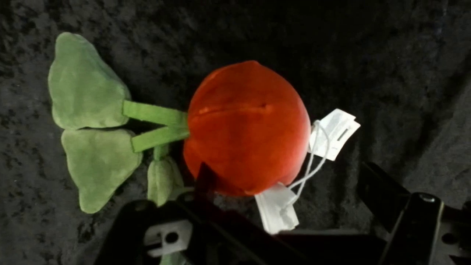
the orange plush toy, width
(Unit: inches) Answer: 2.6 in
